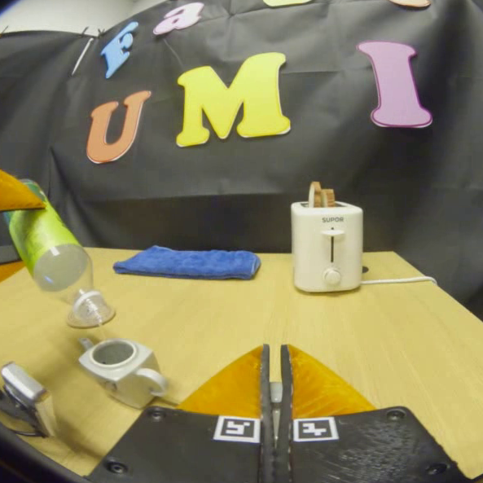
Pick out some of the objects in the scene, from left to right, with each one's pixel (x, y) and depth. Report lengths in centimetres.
- white mug: [128, 370]; 15.6 cm
- blue towel: [156, 261]; 59.4 cm
- yellow letter M: [255, 86]; 61.6 cm
- white toaster: [327, 242]; 42.6 cm

